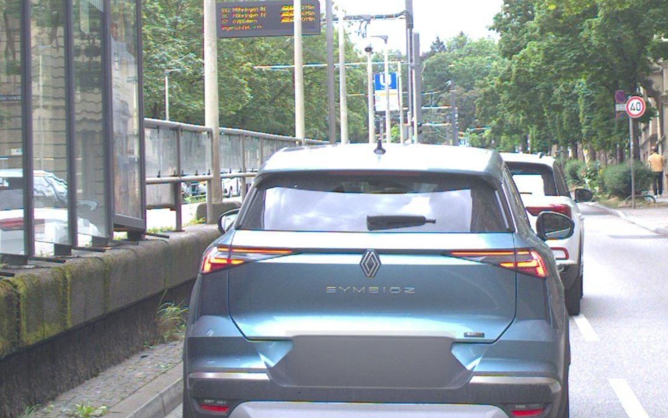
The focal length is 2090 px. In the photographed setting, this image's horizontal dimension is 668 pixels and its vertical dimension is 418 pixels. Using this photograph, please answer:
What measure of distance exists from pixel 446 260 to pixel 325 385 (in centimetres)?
73

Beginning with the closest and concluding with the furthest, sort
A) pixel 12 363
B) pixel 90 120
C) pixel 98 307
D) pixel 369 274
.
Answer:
pixel 369 274 < pixel 12 363 < pixel 98 307 < pixel 90 120

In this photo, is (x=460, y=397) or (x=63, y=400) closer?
(x=460, y=397)

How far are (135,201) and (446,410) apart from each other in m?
5.89

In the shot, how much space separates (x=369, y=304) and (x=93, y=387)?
381 centimetres

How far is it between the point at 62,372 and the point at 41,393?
439mm

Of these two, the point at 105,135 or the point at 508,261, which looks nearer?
the point at 508,261

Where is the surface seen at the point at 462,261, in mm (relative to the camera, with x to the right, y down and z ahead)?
(529, 214, 8612)

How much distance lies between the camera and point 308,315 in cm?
862

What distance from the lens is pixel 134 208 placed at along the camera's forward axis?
46.0ft

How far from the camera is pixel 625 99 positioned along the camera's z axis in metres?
69.0

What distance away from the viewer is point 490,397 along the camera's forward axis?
8.54 meters

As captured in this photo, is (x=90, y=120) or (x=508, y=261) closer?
(x=508, y=261)

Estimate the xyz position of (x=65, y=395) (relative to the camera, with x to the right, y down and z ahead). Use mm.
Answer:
(-1446, 995, 11301)

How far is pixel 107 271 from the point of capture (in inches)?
481

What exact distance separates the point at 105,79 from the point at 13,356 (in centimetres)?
426

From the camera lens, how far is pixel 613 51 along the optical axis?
62.5 meters

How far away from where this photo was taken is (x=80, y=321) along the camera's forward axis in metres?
11.5

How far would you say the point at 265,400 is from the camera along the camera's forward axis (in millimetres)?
8582

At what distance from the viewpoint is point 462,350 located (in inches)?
338

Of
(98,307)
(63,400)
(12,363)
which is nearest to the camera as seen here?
(12,363)

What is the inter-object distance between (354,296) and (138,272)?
15.9 feet

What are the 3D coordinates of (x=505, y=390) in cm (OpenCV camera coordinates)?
(70, 73, 854)
